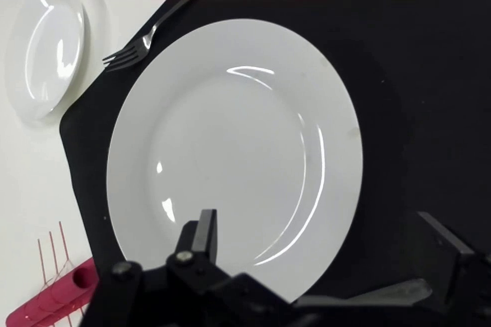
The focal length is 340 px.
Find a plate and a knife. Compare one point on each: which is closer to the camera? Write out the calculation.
Plate: pixel (237, 150), depth ≈ 28.7 cm
Knife: pixel (392, 294), depth ≈ 22.5 cm
Comparison: 22.5 < 28.7
Closer: knife
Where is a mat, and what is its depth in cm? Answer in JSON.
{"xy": [90, 127], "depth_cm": 40.5}
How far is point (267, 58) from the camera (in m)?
0.27
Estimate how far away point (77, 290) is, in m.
0.36
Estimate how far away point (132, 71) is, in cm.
37.4
